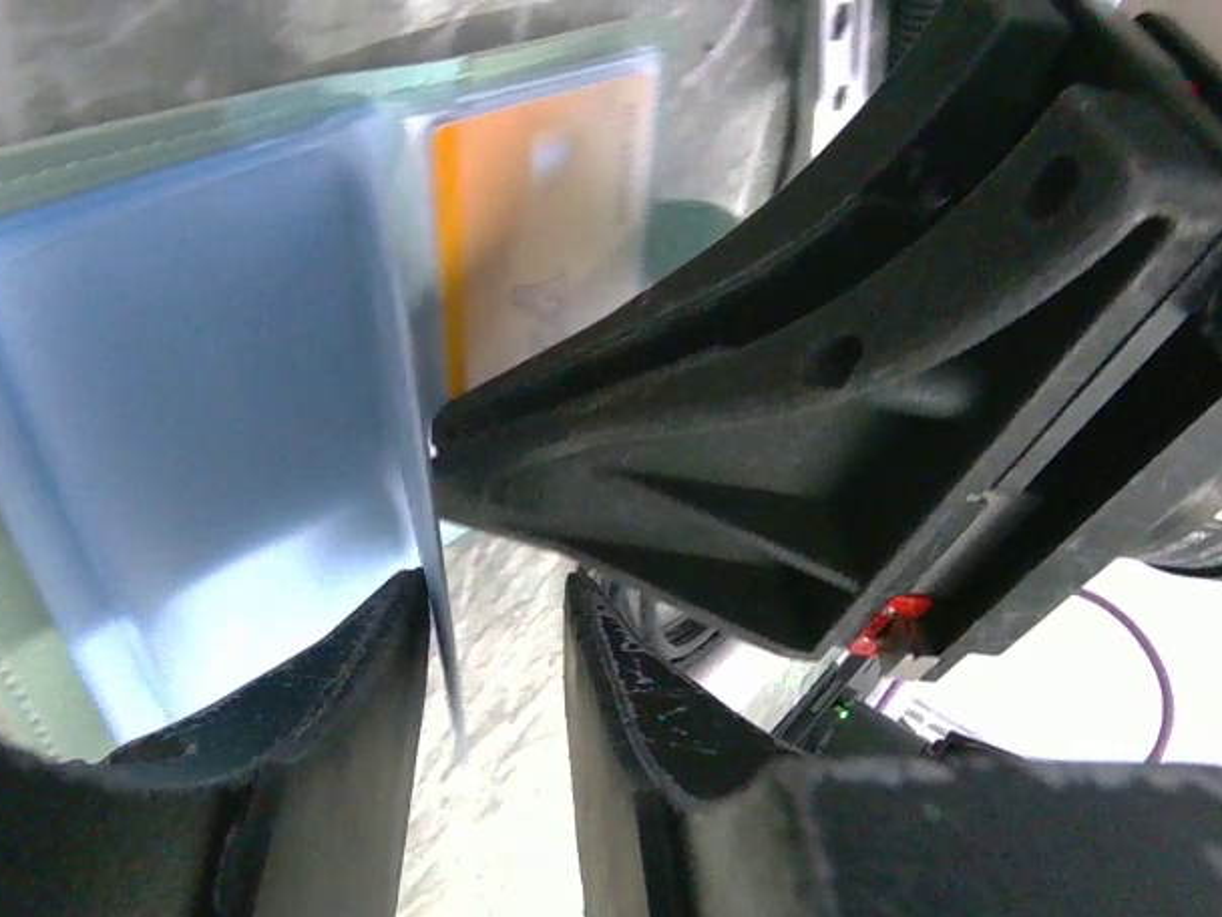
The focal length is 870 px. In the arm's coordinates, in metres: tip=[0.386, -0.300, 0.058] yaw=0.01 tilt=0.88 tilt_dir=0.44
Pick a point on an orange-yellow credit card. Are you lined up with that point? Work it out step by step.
Orange-yellow credit card: at (541, 161)
Where the gripper would land if it went straight down: (353, 504)
Gap right in the picture ≈ 0.050 m
Gap up in the picture ≈ 0.058 m
Picture right, in the arm's axes = (cos(yaw), sin(yaw)) = (cos(0.01), sin(0.01)) = (1.000, 0.010)
Picture up, in the arm's axes = (-sin(yaw), cos(yaw)) = (-0.010, 1.000)
Move = gap right * picture right + gap up * picture up = 0.050 * (1.000, 0.010) + 0.058 * (-0.010, 1.000) = (0.049, 0.059) m
Target = tip + move = (0.386, -0.300) + (0.049, 0.059) = (0.435, -0.241) m
Distance to move = sqrt(0.049^2 + 0.059^2) = 0.077 m
Lined up (within 0.02 m)? 0.077 >= 0.02, so no
